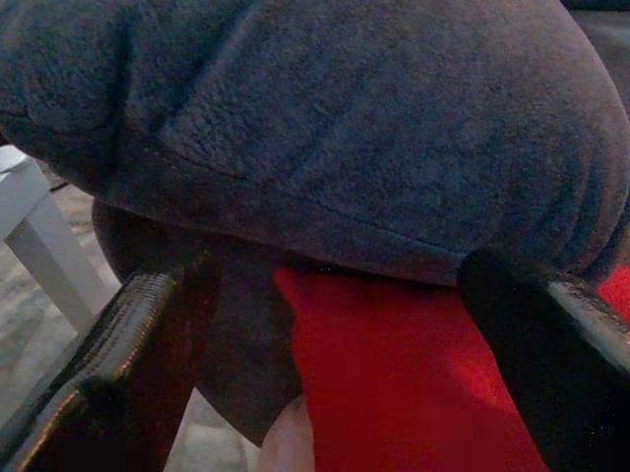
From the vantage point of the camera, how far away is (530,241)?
12.8 centimetres

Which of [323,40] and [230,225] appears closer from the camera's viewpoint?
[323,40]

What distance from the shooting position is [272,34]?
9.9 centimetres

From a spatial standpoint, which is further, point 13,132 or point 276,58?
point 13,132

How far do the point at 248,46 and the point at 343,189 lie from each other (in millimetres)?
45

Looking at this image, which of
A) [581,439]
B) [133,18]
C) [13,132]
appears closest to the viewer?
[581,439]

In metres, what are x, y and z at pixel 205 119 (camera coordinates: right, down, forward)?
(-0.030, -0.031, 0.106)

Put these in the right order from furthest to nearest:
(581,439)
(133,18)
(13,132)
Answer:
(13,132) > (133,18) > (581,439)

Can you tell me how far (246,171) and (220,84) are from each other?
24 mm

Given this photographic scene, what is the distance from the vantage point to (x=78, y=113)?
108 millimetres

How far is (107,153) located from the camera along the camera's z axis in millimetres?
120

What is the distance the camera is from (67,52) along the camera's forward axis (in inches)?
3.96

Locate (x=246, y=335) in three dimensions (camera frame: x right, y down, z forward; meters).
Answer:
(-0.043, 0.061, 0.244)

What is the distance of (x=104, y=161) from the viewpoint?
0.123 metres

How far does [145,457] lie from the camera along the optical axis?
0.064m

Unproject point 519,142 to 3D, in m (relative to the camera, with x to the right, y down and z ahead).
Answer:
(0.057, -0.027, 0.112)

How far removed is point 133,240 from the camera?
0.190 metres

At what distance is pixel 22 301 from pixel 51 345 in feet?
0.449

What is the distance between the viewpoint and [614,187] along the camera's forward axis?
0.411ft

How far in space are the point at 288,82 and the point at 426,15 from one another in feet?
0.133

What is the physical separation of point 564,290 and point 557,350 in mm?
11

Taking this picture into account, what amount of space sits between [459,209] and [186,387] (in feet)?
0.293

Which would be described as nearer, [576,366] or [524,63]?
[576,366]
